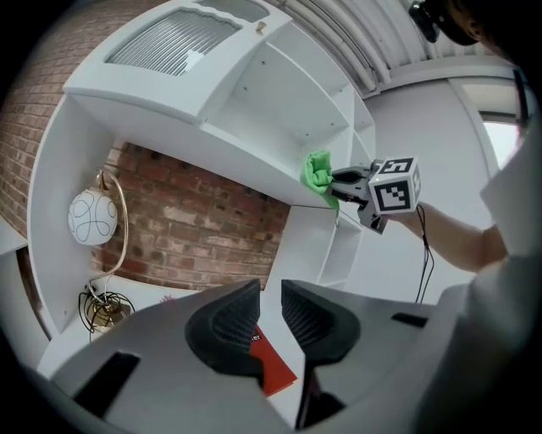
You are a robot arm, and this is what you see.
> Which is at a greater distance from the camera, the brick wall at (204, 213) or the cloth at (319, 172)?
Options: the cloth | the brick wall
the brick wall
> Tell me which of the spot at (306, 141) and the spot at (250, 285) sits nearer to the lens.
Options: the spot at (306, 141) | the spot at (250, 285)
the spot at (250, 285)
> Could you tell me how far apart the cloth at (319, 172) and the brick wall at (204, 213) really are?
Options: 414 millimetres | 722 millimetres | 237 millimetres
414 millimetres
> Which sits further from the lens, the spot at (320, 105) or the spot at (310, 164)?
Options: the spot at (310, 164) | the spot at (320, 105)
the spot at (320, 105)
> How far away does the spot at (257, 206) sit from the point where this was shot?
Options: 326 millimetres | 566 millimetres | 188 millimetres | 982 millimetres
566 millimetres
> At what distance from the camera does the spot at (341, 204) appear?
Options: 83 millimetres | 378 millimetres | 178 millimetres
378 millimetres
> Where along the depth axis is the spot at (261, 98), counting from the camera?
Options: 373 millimetres | 174 millimetres | 81 millimetres
373 millimetres
